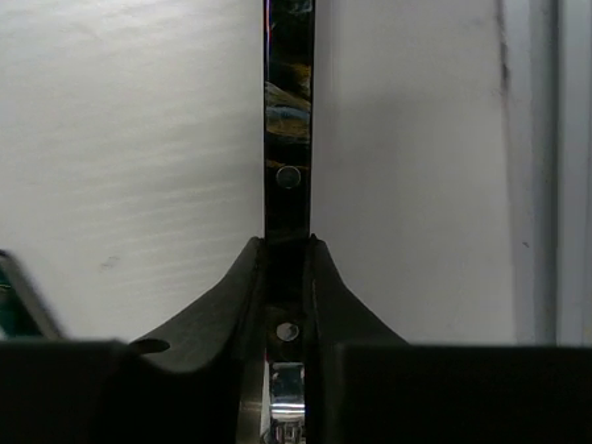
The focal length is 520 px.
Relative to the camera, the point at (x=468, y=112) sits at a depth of 0.146 m.
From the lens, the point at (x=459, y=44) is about 0.138 m away.
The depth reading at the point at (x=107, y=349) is 0.036 m.
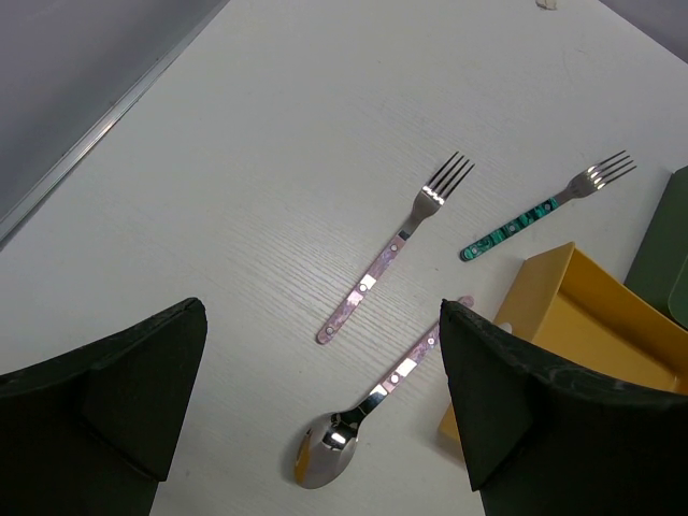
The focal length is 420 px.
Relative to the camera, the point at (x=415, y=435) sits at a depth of 0.351 m.
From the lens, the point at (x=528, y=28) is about 0.467 m away.
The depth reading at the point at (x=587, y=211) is 0.431 m.
